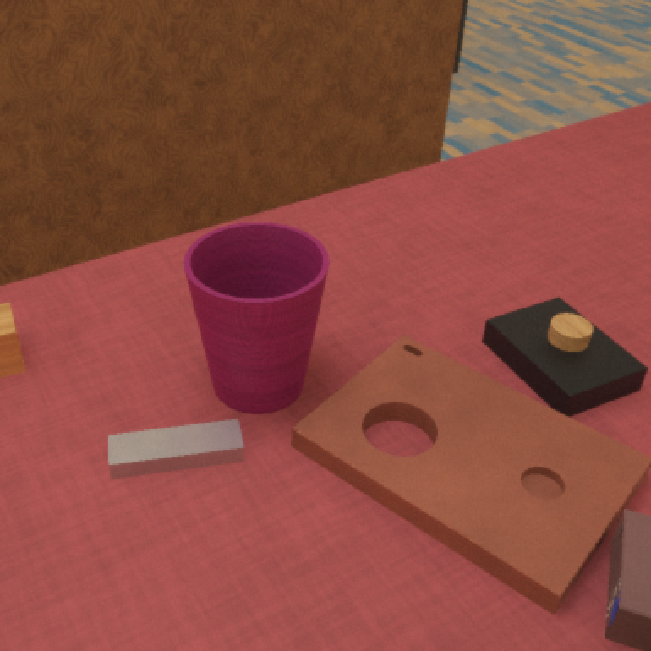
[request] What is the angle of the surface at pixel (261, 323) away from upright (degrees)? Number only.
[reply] 8
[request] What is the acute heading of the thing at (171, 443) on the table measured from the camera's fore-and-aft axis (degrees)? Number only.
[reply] 75
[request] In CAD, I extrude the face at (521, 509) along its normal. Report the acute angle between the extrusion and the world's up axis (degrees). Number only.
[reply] 0
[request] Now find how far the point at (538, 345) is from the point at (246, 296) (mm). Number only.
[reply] 160
